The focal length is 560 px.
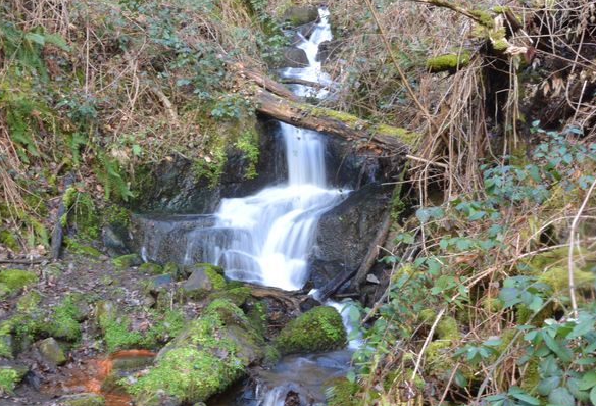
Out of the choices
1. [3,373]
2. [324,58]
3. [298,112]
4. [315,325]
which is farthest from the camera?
[324,58]

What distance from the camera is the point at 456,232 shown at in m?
4.73

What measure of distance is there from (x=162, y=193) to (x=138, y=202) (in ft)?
1.30

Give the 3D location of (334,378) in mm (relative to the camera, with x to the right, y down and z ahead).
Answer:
(352, 1710, 5455)

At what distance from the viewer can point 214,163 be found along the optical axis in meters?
8.58

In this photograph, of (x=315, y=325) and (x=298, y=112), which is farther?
(x=298, y=112)

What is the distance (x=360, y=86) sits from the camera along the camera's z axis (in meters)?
8.81

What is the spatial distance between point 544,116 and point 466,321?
244 cm

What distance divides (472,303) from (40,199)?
5.62 m

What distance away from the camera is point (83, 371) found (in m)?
5.37

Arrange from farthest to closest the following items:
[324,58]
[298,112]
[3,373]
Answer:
[324,58] > [298,112] > [3,373]

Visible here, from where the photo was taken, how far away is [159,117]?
872 cm

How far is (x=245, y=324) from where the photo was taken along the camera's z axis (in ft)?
19.7

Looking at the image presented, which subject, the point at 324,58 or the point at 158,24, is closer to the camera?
the point at 158,24

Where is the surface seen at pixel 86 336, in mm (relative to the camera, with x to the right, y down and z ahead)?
(-2193, 1379, 5810)

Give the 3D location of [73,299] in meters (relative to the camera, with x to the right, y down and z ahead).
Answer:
(-2.42, 1.04, 6.05)

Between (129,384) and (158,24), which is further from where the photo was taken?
(158,24)

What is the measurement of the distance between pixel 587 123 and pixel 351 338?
294cm

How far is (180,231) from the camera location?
25.1 ft

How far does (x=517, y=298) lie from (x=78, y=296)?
488cm

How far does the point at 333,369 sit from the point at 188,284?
6.52ft

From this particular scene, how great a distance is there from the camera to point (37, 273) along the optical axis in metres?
6.33

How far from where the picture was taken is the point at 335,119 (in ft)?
24.9
